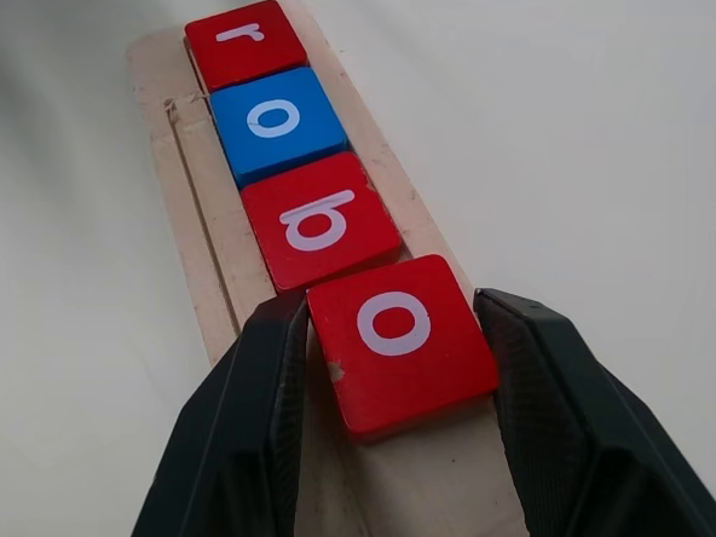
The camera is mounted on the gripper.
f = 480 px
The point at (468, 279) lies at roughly 11 cm from the camera.
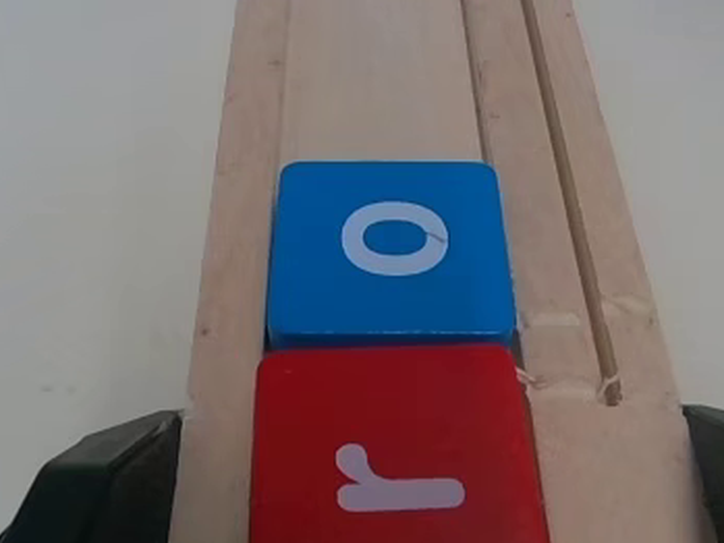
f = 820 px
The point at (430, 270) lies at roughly 10 cm from the camera.
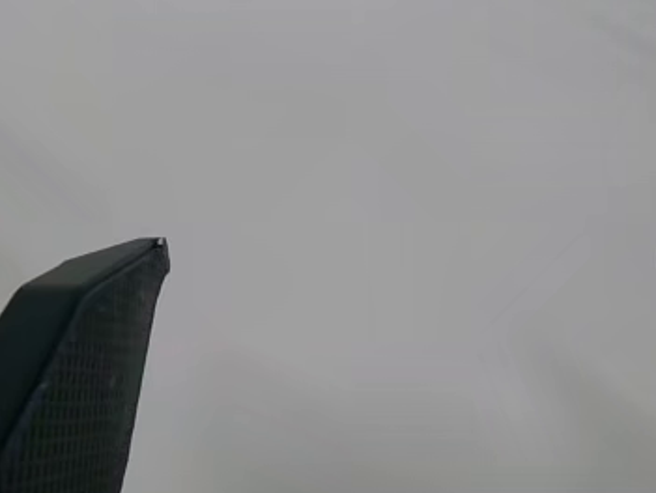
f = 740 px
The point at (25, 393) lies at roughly 6 cm from the camera.
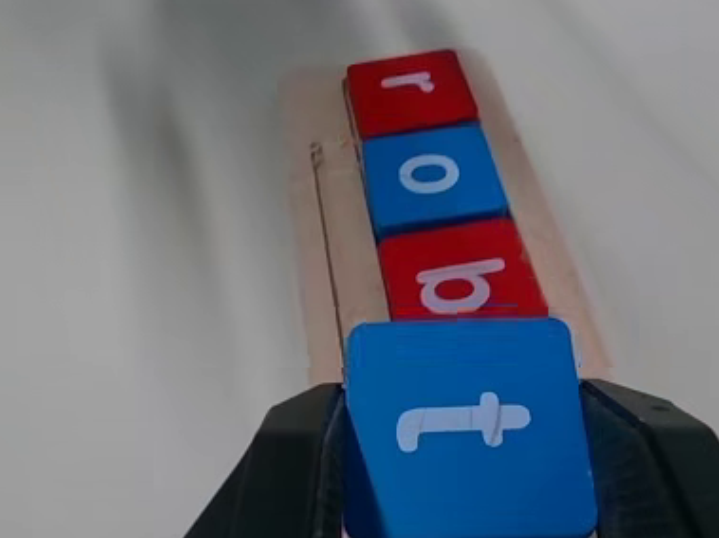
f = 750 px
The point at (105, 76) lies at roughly 23 cm from the camera.
